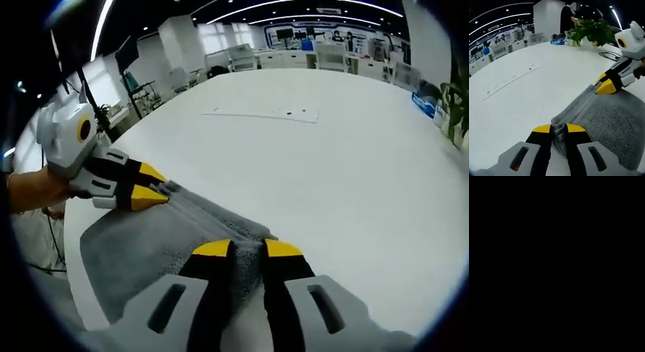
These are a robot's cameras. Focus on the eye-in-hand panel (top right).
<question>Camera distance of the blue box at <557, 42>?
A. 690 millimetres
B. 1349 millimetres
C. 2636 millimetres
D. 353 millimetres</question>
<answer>A.</answer>
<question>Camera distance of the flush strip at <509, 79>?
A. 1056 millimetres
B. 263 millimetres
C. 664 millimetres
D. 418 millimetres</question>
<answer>B.</answer>
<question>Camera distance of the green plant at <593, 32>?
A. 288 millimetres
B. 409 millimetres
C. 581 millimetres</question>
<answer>B.</answer>
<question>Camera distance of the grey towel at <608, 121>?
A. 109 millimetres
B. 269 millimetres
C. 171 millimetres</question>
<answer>A.</answer>
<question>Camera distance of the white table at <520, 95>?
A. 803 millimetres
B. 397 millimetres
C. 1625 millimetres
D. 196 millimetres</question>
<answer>D.</answer>
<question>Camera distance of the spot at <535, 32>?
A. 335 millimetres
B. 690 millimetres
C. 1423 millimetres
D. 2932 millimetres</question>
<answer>D.</answer>
